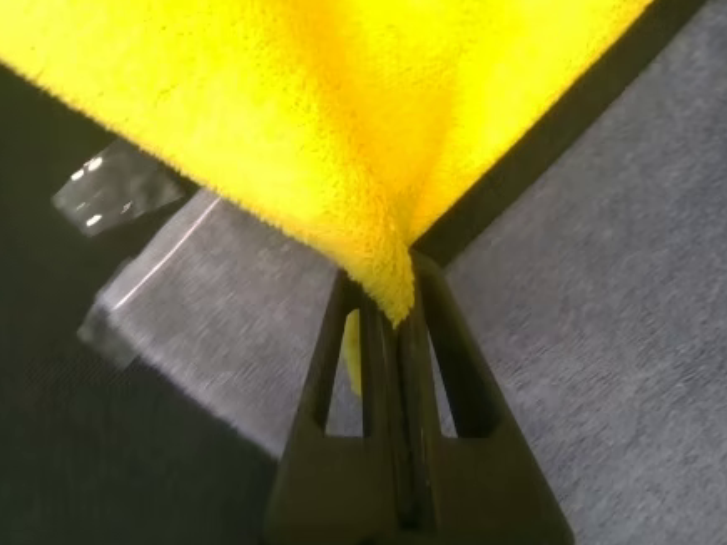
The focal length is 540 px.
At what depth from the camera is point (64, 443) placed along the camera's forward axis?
0.158m

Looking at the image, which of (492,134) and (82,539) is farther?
(82,539)

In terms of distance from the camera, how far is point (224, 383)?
14.9 cm

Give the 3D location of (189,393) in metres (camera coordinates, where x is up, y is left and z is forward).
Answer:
(-0.034, 0.048, 0.148)

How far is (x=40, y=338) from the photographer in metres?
0.148

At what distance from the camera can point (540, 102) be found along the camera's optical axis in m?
0.136

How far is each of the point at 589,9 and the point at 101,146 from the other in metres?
0.122

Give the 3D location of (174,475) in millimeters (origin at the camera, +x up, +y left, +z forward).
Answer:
(-63, 59, 164)

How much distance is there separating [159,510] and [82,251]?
86 mm

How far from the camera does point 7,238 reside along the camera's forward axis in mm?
139

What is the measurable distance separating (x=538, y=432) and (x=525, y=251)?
0.057 meters

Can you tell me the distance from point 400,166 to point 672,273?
0.275 ft

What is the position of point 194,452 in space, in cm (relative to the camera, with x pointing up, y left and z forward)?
(-5.5, 5.2, 16.2)

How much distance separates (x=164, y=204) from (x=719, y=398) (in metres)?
0.173

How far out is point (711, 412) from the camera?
16.9 centimetres

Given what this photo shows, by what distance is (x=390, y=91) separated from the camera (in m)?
0.132

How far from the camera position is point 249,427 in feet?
0.505

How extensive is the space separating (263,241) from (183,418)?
6.2 centimetres

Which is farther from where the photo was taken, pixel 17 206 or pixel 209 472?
pixel 209 472

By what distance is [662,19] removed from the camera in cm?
13.8

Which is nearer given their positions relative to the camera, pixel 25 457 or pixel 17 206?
pixel 17 206
